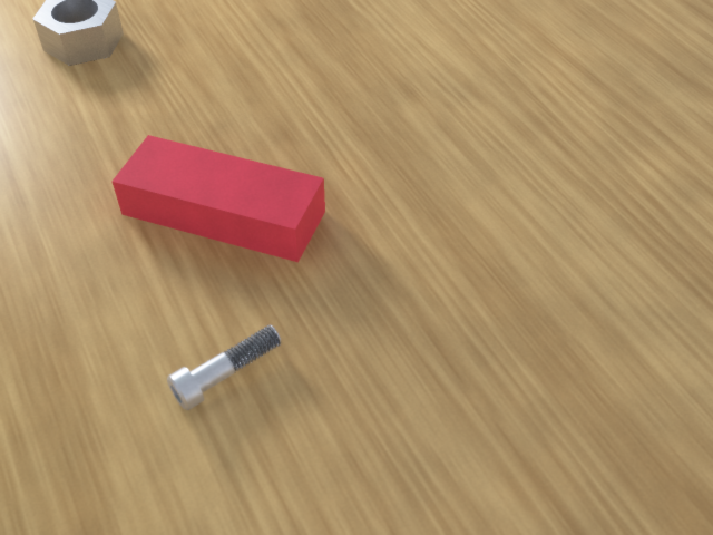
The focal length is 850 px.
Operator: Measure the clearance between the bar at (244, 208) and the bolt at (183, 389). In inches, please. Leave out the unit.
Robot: 1.4
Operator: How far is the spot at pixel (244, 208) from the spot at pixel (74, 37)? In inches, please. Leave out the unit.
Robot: 5.5
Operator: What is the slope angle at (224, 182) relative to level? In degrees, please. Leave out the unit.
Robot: 0
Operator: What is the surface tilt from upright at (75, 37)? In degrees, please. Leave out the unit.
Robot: 1
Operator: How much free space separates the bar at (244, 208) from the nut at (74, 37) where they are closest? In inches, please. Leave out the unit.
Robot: 3.2
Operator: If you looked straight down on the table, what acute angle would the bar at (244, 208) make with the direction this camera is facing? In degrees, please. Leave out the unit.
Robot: 70
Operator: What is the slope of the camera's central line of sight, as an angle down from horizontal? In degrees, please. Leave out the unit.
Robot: 49
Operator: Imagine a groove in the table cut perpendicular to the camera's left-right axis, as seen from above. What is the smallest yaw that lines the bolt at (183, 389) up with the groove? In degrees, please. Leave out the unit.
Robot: 53
